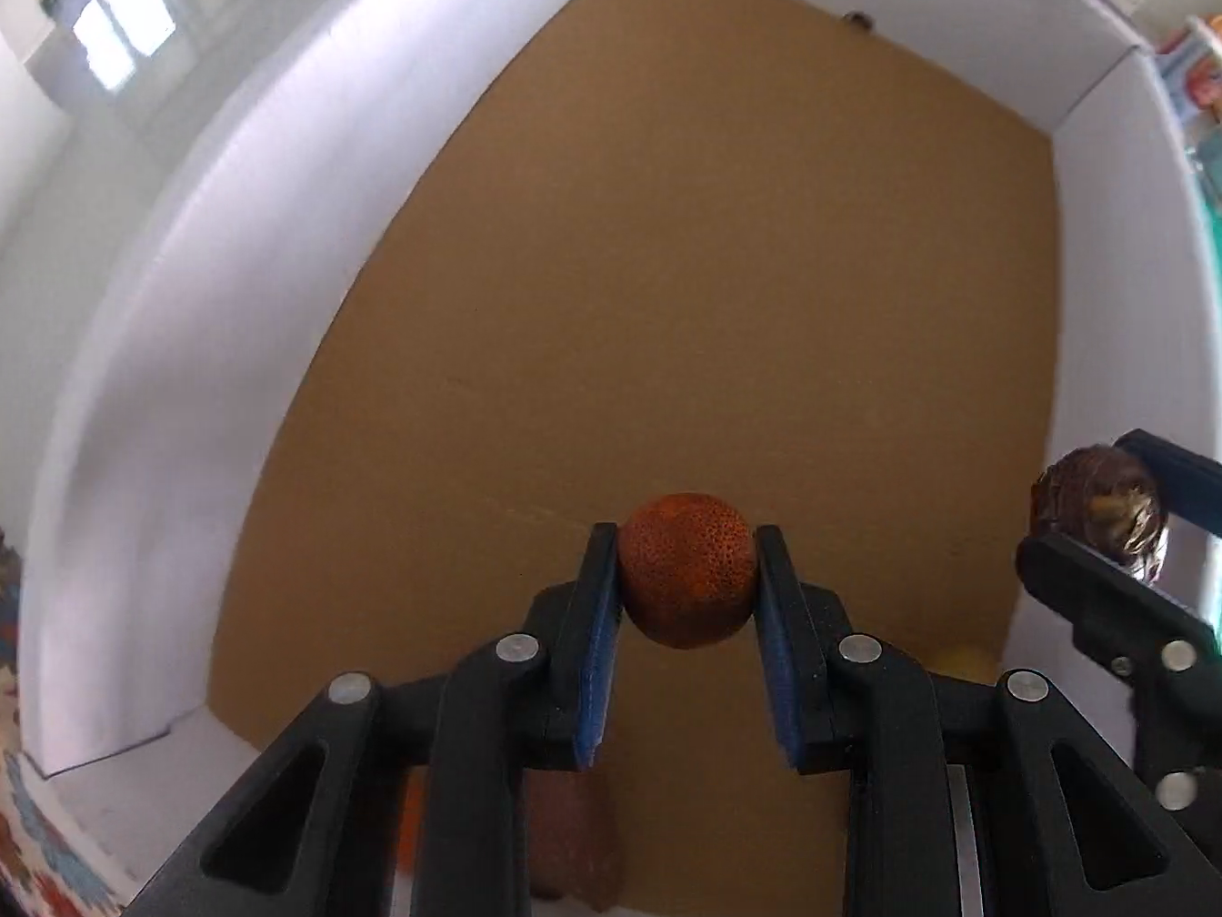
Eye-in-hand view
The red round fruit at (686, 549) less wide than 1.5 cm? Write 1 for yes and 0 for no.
0
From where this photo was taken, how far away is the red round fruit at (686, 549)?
10.1 cm
